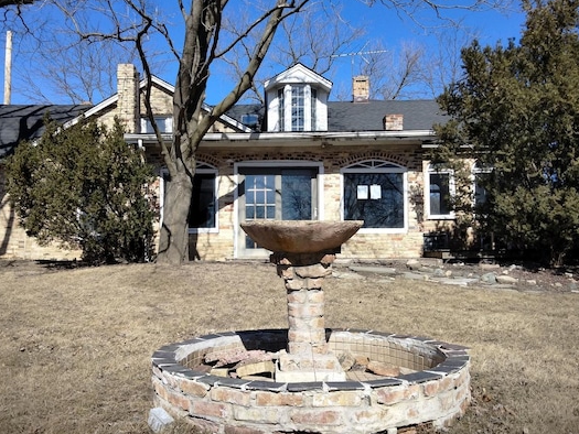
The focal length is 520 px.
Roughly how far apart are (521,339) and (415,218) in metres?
8.07

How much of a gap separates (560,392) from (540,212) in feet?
22.8

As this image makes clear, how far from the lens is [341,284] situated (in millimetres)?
9188

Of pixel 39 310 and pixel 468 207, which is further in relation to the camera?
pixel 468 207

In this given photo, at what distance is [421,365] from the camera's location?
4.24 m

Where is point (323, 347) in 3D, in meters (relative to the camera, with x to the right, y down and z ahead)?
(0.25, 0.97, 3.81)

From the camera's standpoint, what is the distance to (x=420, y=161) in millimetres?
13975

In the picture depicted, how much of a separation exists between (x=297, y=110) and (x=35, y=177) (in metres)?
7.43

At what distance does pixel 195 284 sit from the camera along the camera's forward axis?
8864mm

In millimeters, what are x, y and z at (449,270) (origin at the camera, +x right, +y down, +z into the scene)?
(3370, 1132, 11036)

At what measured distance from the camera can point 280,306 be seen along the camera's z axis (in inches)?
298

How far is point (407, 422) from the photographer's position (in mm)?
3101

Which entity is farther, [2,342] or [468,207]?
[468,207]

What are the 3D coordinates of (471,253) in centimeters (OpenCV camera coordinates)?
(447, 91, 1290)

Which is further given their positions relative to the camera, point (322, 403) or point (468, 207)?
point (468, 207)

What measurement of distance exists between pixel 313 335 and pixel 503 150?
8722 mm

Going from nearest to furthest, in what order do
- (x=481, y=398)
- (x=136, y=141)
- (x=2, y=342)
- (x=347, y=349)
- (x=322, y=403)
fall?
(x=322, y=403) < (x=481, y=398) < (x=347, y=349) < (x=2, y=342) < (x=136, y=141)

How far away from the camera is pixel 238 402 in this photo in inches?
120

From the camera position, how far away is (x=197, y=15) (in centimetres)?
1014

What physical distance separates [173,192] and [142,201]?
2.91ft

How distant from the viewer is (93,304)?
297 inches

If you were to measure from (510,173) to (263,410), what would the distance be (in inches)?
378

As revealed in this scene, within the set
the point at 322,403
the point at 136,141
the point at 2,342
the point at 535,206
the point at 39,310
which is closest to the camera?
the point at 322,403
